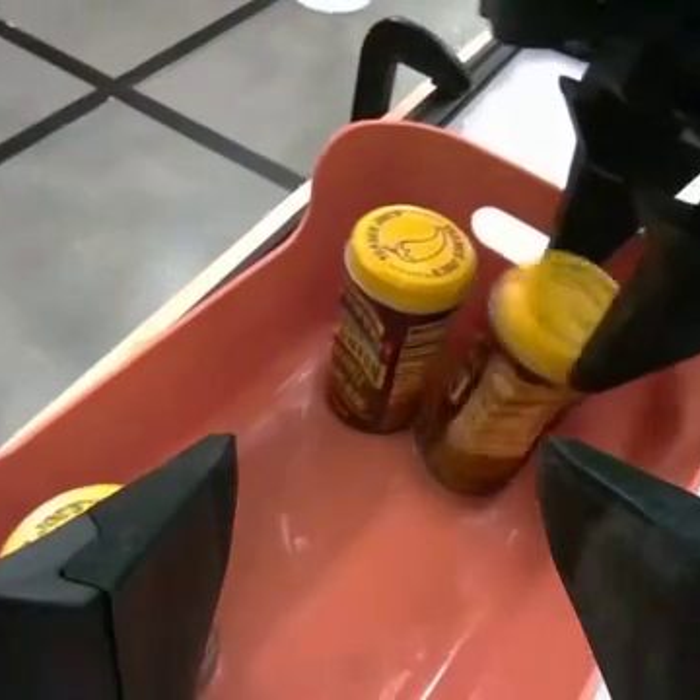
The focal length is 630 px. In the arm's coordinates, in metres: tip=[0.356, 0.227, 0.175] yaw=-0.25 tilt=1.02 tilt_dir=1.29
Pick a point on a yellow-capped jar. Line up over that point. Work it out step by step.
Yellow-capped jar: pixel (407, 249)
Where the gripper would land: (343, 675)
Gap right in the image ≈ 0.020 m
Gap up in the image ≈ 0.126 m
Image right, in the arm's axes = (cos(yaw), sin(yaw)) = (cos(-0.25), sin(-0.25)) = (0.969, -0.247)
Image up, in the arm's axes = (-sin(yaw), cos(yaw)) = (0.247, 0.969)
Move = gap right × image right + gap up × image up = 0.020 × (0.969, -0.247) + 0.126 × (0.247, 0.969) = (0.051, 0.117) m
Goal = tip + move = (0.356, 0.227) + (0.051, 0.117) = (0.407, 0.344) m
Length of the move = √(0.051² + 0.117²) = 0.128 m
Already lined up (within 0.02 m)? 0.128 ≥ 0.02, so no
